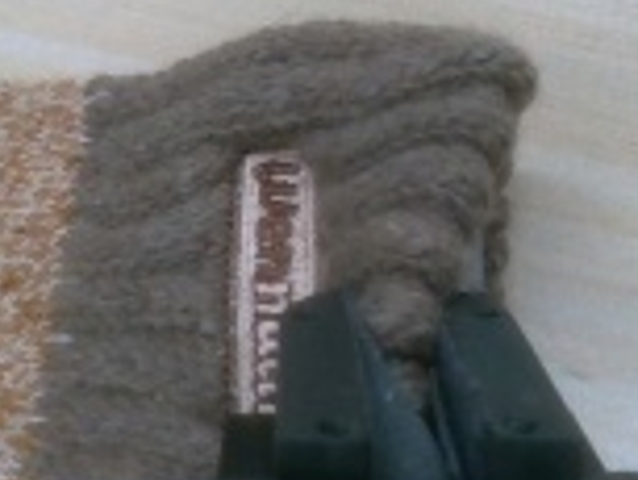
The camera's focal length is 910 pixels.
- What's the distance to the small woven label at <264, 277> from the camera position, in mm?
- About 114mm.
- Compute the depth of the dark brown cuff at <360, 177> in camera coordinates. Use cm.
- About 11.3cm.
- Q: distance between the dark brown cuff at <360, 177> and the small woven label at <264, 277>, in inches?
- About 0.7in.
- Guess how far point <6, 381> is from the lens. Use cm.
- About 12.2cm.
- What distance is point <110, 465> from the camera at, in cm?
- About 10.8cm.
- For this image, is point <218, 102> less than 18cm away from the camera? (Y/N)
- Y.
